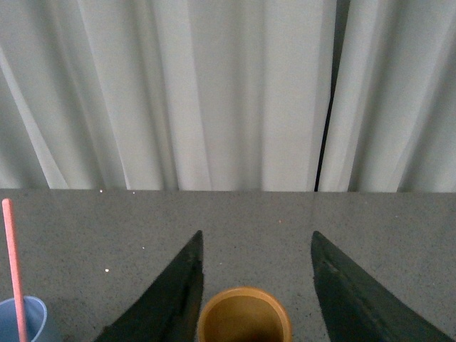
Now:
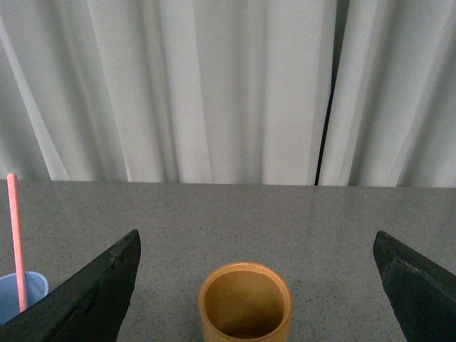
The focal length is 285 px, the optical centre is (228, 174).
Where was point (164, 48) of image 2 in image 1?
[160, 56]
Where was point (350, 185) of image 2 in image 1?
[350, 191]
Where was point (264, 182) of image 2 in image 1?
[264, 189]
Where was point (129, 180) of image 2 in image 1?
[128, 188]
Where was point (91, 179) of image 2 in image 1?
[90, 187]
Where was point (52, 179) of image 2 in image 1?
[50, 187]
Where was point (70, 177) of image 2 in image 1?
[68, 186]
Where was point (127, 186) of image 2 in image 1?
[126, 194]
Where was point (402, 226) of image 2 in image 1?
[402, 234]
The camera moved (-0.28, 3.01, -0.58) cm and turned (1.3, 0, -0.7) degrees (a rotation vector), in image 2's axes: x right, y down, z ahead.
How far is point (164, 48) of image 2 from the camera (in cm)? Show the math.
Match in image 1: (160, 56)
Lens distortion: small
With the camera's turn undone = (160, 56) rotated by (-1.3, 0, 0.7) degrees = (162, 63)
Parallax in y = 63 - 48 = 15 px
Pixels from centre = 63 - 174 = -111 px
Depth = (focal length * move down - pixels from centre * move ahead) / parallax = (285 * 3.01 - (-111) * (-0.58)) / 15 = (857.85 - 64.38) / 15 = 793.47 / 15 = 52.9 cm
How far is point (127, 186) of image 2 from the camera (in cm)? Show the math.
Match in image 1: (126, 194)
Lens distortion: small
With the camera's turn undone = (126, 194) rotated by (-1.3, 0, 0.7) degrees = (126, 199)
Parallax in y = 199 - 186 = 13 px
Pixels from centre = 199 - 174 = 25 px
Depth = (focal length * move down - pixels from centre * move ahead) / parallax = (285 * 3.01 - 25 * (-0.58)) / 13 = (857.85 - (-14.5)) / 13 = 872.35 / 13 = 67.1 cm
